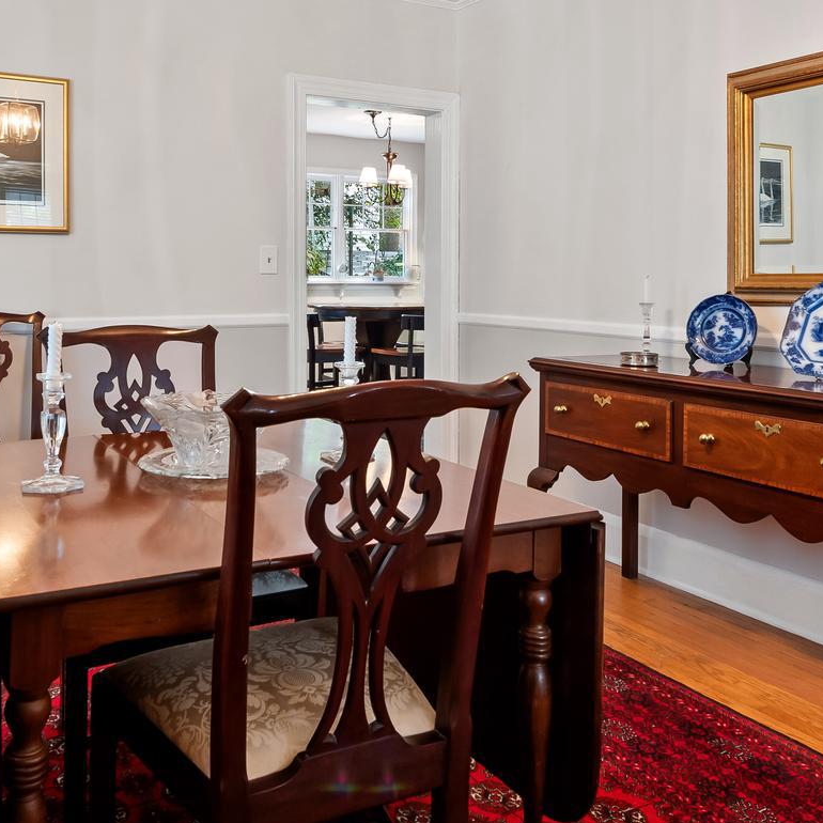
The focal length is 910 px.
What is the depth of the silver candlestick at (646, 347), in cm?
316.7
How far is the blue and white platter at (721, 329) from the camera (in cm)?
297.4
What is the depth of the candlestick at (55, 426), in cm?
175.4
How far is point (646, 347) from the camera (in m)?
3.101
